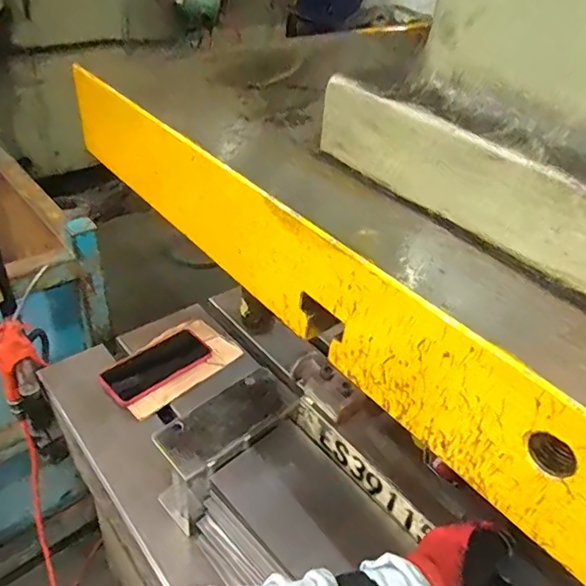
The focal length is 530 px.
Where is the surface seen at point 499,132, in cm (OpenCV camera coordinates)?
(11.4, -8.8, 29.1)

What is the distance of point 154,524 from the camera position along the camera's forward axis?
66.2 cm

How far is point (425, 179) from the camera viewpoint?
1.074 feet

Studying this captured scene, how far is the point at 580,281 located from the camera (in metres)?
0.273

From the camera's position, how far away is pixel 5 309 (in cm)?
81.6

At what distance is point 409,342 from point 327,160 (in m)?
0.165

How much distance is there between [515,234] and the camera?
291 mm

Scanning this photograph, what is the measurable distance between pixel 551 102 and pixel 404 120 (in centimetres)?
8.2

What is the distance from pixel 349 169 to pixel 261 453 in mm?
366

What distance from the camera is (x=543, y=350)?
24.2 centimetres

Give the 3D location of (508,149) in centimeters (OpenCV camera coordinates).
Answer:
(11.5, -7.6, 28.3)

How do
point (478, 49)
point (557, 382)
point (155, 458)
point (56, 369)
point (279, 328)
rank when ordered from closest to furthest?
point (557, 382), point (478, 49), point (155, 458), point (56, 369), point (279, 328)

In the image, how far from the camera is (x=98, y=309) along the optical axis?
44.99 inches

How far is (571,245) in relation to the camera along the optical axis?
270 millimetres

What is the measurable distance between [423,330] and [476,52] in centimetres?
16.2

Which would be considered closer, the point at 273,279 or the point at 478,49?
the point at 478,49

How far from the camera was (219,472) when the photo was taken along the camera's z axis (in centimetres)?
59.5

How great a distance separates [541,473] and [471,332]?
0.072 metres

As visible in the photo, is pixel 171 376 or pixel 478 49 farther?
pixel 171 376

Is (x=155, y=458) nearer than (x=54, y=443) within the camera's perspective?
Yes

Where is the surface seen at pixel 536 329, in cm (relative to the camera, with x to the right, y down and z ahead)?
(11.7, 1.7, 25.5)

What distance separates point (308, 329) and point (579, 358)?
0.551 ft

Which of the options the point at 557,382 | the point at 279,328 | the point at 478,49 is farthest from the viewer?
the point at 279,328
